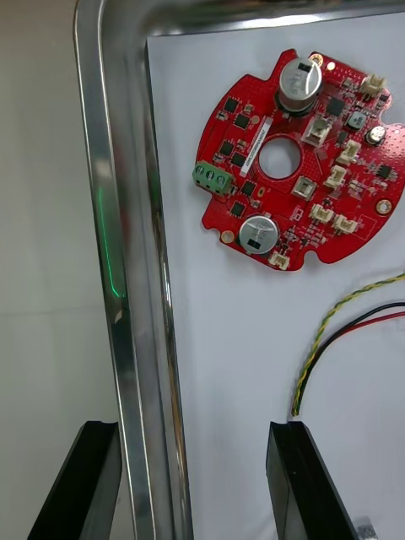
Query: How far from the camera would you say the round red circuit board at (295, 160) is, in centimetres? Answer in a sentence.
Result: The round red circuit board at (295, 160) sits 15 cm from the camera.
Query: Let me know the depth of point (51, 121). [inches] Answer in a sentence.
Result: From the lens, point (51, 121) is about 6 in away.
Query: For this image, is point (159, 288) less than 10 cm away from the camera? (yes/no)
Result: no
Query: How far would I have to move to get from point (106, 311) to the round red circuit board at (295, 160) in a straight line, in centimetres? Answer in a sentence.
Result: The vector from point (106, 311) to the round red circuit board at (295, 160) has a length of 11 cm.
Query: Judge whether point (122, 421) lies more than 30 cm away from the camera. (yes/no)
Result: no
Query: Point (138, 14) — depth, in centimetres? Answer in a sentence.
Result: Point (138, 14) appears at a camera distance of 14 cm.
